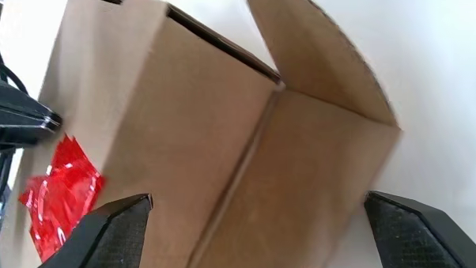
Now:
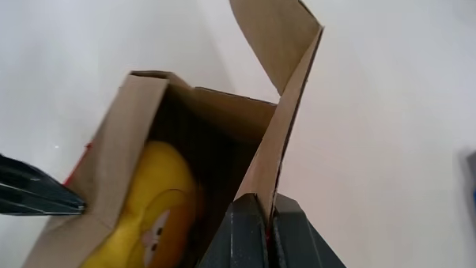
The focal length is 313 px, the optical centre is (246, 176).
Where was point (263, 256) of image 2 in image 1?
on the gripper
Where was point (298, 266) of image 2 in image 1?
on the gripper
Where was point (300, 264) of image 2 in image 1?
on the gripper
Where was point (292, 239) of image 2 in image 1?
on the gripper
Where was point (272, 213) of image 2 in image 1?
on the gripper
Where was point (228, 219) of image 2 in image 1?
on the gripper
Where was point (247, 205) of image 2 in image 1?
on the gripper
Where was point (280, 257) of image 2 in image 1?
on the gripper
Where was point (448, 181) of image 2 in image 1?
out of view
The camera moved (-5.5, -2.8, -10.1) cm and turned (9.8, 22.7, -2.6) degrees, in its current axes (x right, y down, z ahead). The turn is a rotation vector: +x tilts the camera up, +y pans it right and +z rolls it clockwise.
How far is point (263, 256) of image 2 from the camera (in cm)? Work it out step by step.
In image 1: it moves with the camera, so can't triangulate
Depth ≈ 6.3 cm
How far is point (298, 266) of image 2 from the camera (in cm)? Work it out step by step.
In image 1: it moves with the camera, so can't triangulate
Depth ≈ 6.2 cm
